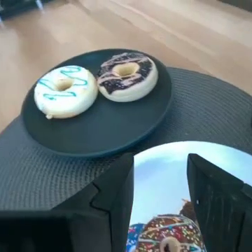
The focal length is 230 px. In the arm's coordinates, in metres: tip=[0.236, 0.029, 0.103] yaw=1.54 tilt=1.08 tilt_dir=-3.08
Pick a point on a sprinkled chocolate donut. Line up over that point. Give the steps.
Sprinkled chocolate donut: at (164, 234)
Spot straight below the gripper: (175, 217)
Offset right in the image ≈ -0.008 m
Offset up in the image ≈ -0.010 m
Image right, in the arm's axes = (cos(yaw), sin(yaw)) = (cos(1.54), sin(1.54)) = (0.031, 1.000)
Image up, in the arm's axes = (-sin(yaw), cos(yaw)) = (-1.000, 0.031)
Move = offset right × image right + offset up × image up = -0.008 × (0.031, 1.000) + (-0.010) × (-1.000, 0.031) = (0.010, -0.008) m
Goal = tip + move = (0.236, 0.029) + (0.010, -0.008) = (0.246, 0.021) m
Length of the move = √(0.010² + (-0.008)²) = 0.013 m
Lined up before moving (within 0.02 m)? 0.013 < 0.02, so yes
